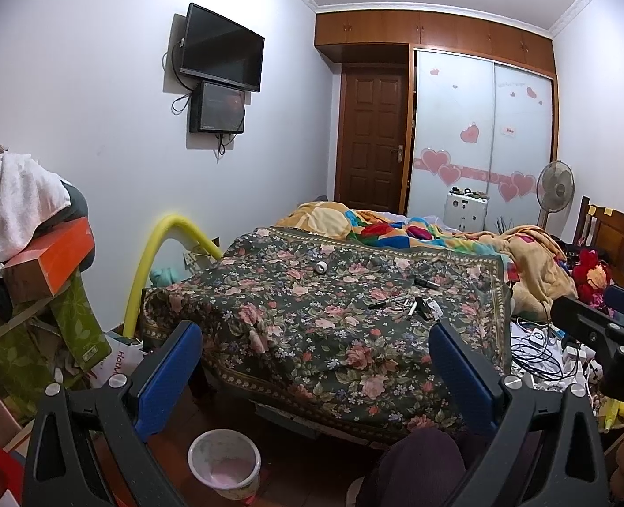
- the spot at pixel [345, 217] distance from lens (cm): 118
- the spot at pixel [217, 460] depth estimate (cm): 58
- lens-to-spot at pixel [177, 264] distance (cm): 136
- the spot at pixel [422, 140] depth value (cm): 218
- distance from the spot at pixel [177, 264] to the spot at pixel [102, 197] (cm): 58
